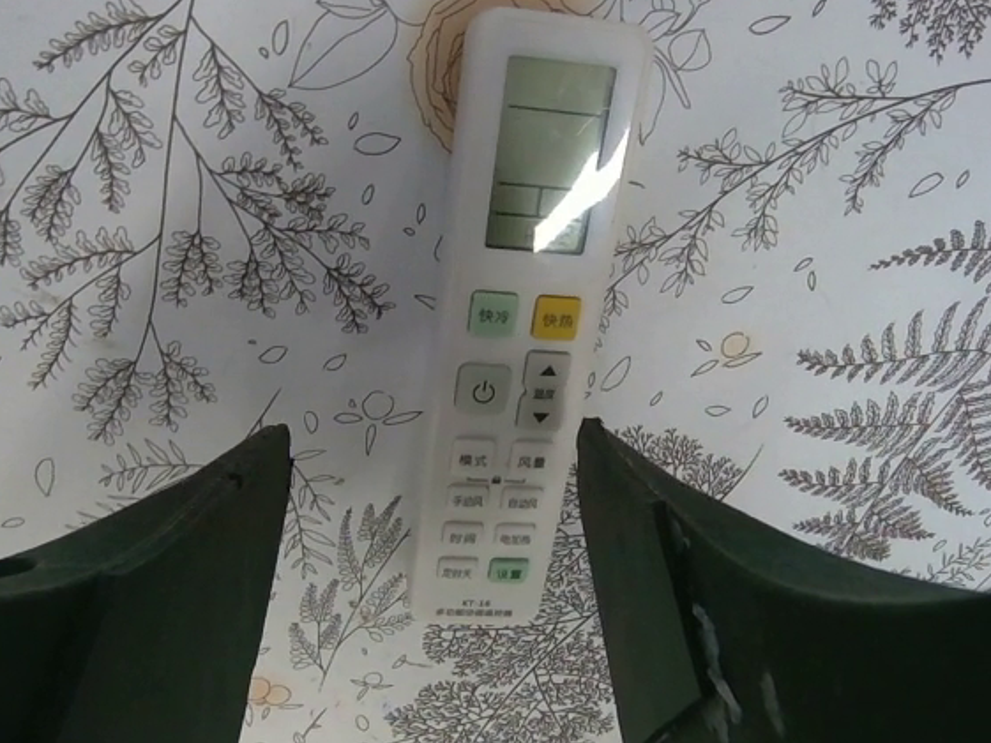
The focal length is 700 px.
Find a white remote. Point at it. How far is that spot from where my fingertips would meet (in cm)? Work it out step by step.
Where the fingertips would meet: pixel (434, 444), depth ≈ 14.9 cm
White remote: pixel (552, 83), depth ≈ 13.4 cm
Ahead = object depth - fingertip depth = 13.4 - 14.9 = -1.5 cm
Right of the fingertips ≈ 2.3 cm
Down from the fingertips ≈ -7.2 cm
Total distance = √(ahead² + right² + down²) = √((-1.5)² + 2.3² + (-7.2)²) = 7.7 cm
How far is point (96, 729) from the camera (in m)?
0.069
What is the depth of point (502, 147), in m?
0.138
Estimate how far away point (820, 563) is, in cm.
7.8
